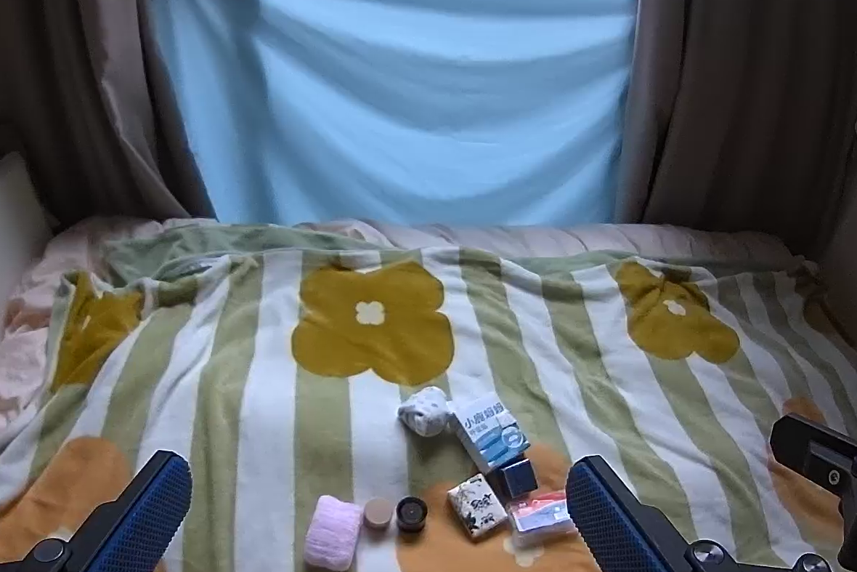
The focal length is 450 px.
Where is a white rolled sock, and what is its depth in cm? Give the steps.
Pixel: (425, 410)
Edge pixels: (405, 425), (448, 402)
Size in the image = sqrt((448 - 405)^2 + (425 - 402)^2) = 49 px
Actual size: about 6.1 cm
Depth = focal length * actual size / size in the image = 450 * 6.1 / 49 = 56.0 cm
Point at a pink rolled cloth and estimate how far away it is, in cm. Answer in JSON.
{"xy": [334, 530], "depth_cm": 45.4}
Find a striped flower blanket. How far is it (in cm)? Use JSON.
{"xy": [250, 395], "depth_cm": 57.9}
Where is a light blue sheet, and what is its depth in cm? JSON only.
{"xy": [396, 90], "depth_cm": 83.6}
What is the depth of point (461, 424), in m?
0.525
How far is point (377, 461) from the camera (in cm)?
52.1
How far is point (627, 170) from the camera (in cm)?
86.1
